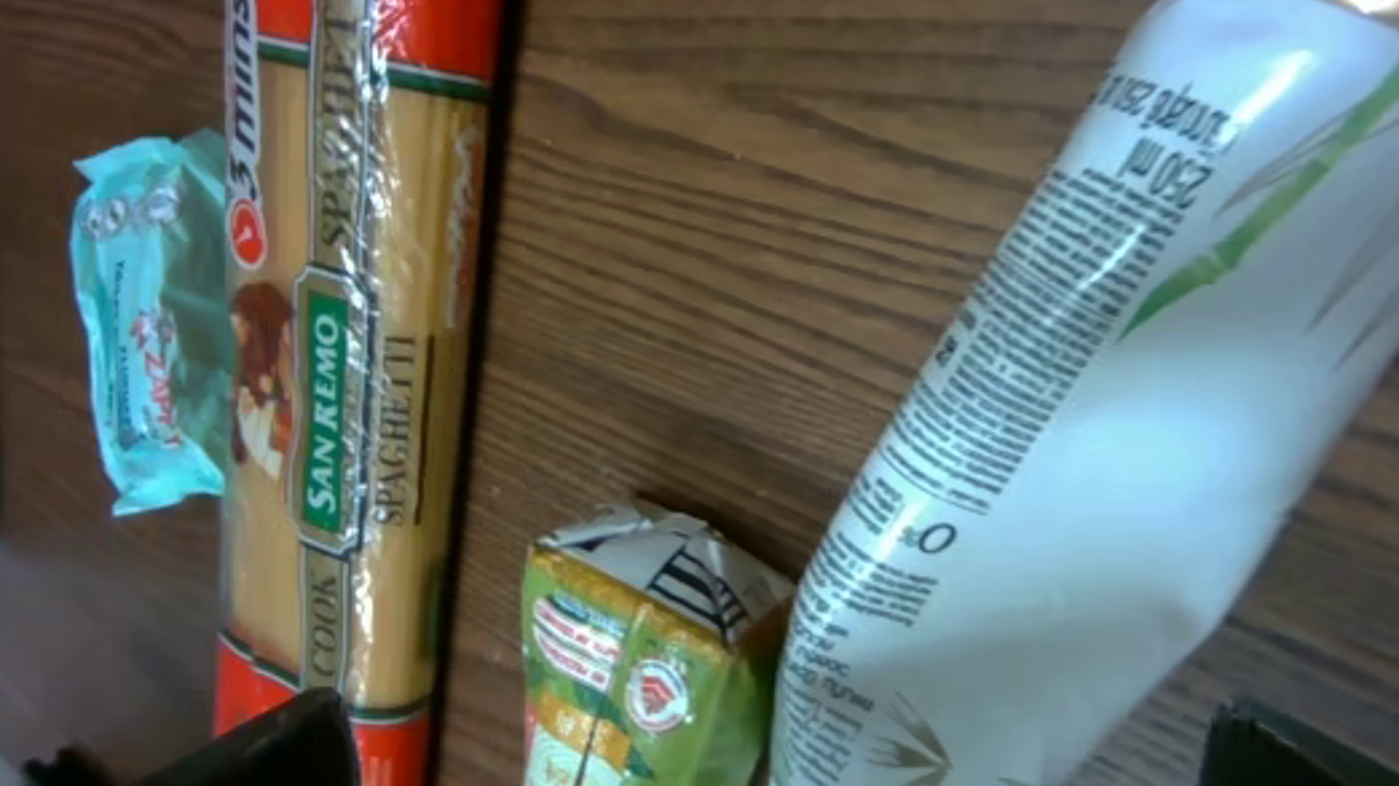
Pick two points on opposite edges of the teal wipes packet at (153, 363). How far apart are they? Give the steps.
Physical span ~ 12.5 cm
Opposite edges: (144, 140), (160, 505)
Span in the image = sqrt((160 - 144)**2 + (505 - 140)**2) = 365 px
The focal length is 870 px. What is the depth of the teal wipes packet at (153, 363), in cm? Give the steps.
Distance from the camera = focal length * physical span / span in the image = 870 * 12.5 / 365 = 29.8 cm
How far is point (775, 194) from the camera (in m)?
0.19
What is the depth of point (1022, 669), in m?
0.13
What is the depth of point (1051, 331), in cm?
11.4
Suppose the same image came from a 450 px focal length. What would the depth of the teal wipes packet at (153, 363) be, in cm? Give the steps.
Distance from the camera = focal length * physical span / span in the image = 450 * 12.5 / 365 = 15.4 cm
